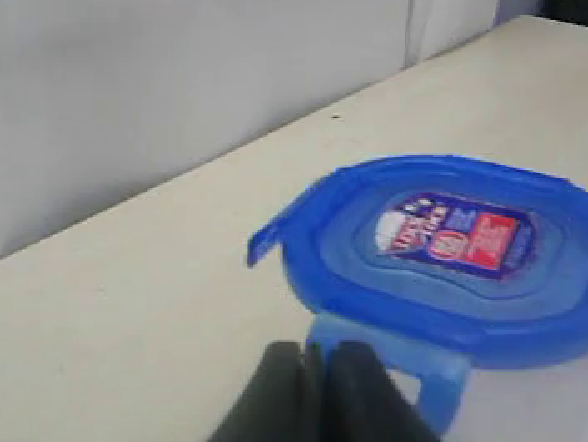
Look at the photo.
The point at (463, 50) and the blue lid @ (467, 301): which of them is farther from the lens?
The point at (463, 50).
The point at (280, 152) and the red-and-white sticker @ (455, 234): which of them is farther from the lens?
The point at (280, 152).
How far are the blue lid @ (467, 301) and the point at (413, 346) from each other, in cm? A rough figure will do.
2 cm.
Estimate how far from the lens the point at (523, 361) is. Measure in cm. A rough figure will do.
17 cm.
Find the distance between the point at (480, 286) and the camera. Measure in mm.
180 mm.
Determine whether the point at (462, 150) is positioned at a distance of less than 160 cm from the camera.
Yep.
